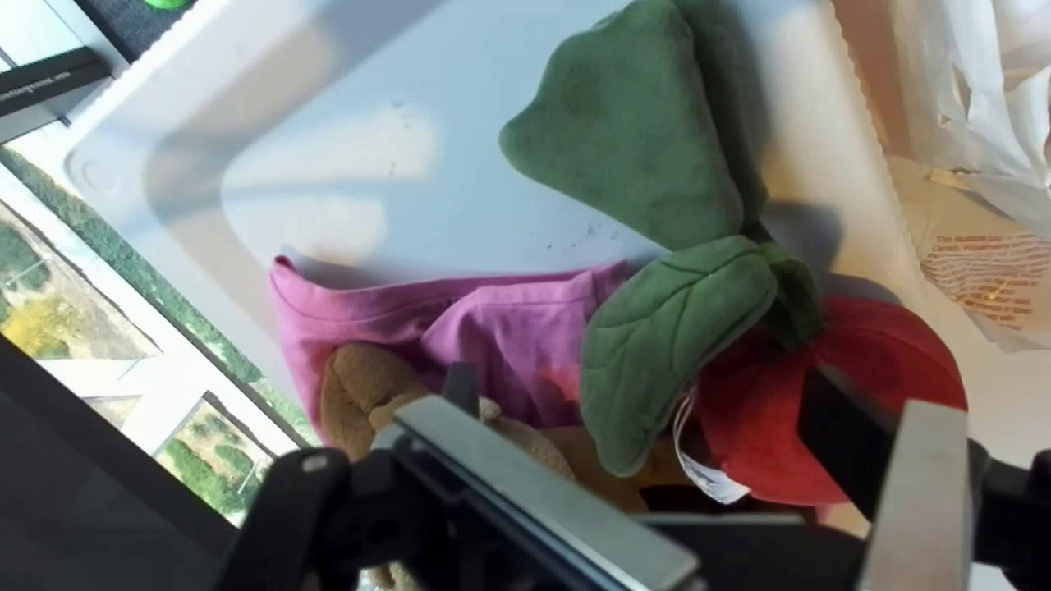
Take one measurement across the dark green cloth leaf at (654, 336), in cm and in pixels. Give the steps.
Physical size ~ 3.5 cm
Edges: (609, 299), (696, 370)
Size in the image = sqrt((696 - 609)**2 + (370 - 299)**2) = 112 px
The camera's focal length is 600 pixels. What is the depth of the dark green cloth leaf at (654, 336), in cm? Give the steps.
Distance from the camera = focal length * physical size / size in the image = 600 * 3.5 / 112 = 18.8 cm
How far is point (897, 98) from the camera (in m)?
0.256
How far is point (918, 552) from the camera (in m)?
0.078
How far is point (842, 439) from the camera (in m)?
0.142
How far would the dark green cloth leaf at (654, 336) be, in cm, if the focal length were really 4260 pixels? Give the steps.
Distance from the camera = focal length * physical size / size in the image = 4260 * 3.5 / 112 = 133.1 cm
